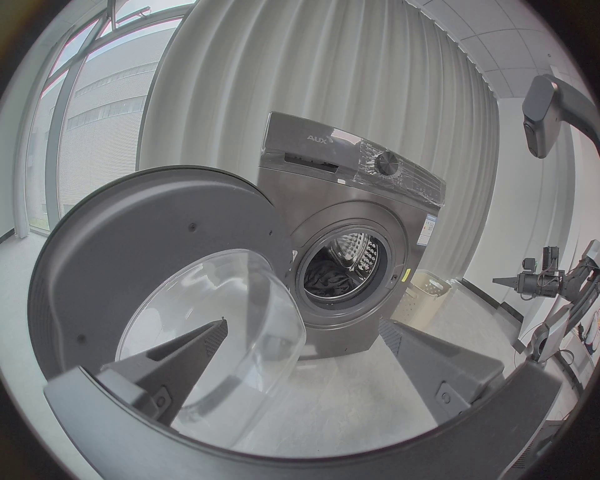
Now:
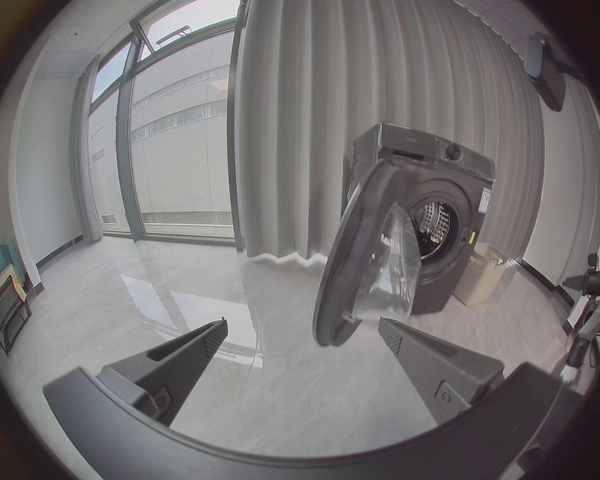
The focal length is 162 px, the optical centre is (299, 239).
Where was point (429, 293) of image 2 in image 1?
[350, 337]
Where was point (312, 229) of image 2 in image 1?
hidden
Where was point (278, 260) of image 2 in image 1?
hidden
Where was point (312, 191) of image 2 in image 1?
hidden
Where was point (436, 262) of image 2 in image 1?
[357, 305]
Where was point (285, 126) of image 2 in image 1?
[196, 124]
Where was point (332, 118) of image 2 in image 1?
[252, 118]
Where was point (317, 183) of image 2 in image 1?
hidden
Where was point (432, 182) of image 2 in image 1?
[350, 205]
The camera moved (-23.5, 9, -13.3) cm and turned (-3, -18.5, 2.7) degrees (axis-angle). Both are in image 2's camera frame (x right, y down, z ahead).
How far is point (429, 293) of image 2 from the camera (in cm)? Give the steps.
Same point in image 1: (350, 337)
Lens distortion: too large to triangulate
Depth by eye ≈ 63.3 cm
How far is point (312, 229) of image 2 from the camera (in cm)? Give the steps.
Same point in image 1: hidden, so can't triangulate
Depth by eye ≈ 110.4 cm
